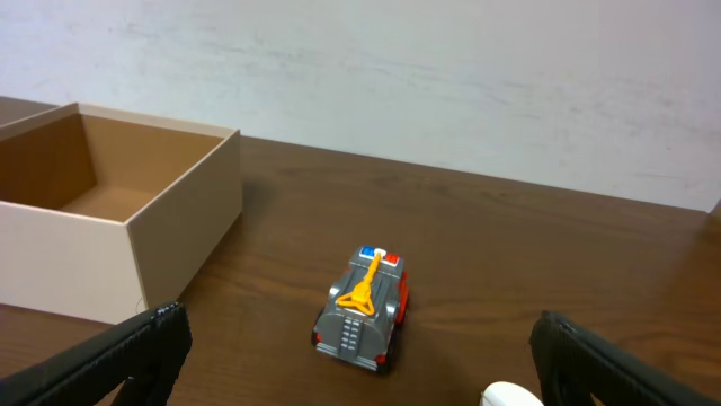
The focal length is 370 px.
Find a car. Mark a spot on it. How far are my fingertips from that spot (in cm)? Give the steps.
Where the fingertips would meet: pixel (356, 335), depth ≈ 9.5 cm
Car: pixel (362, 316), depth ≈ 23.8 cm
Ahead = object depth - fingertip depth = 23.8 - 9.5 = 14.3 cm
Right of the fingertips ≈ 0.3 cm
Down from the fingertips ≈ 4.0 cm
Distance = sqrt(ahead^2 + right^2 + down^2) = sqrt(14.3^2 + 0.3^2 + 4.0^2) = 14.9 cm
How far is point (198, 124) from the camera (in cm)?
38.8
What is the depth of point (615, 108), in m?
0.523
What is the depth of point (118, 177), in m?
0.426
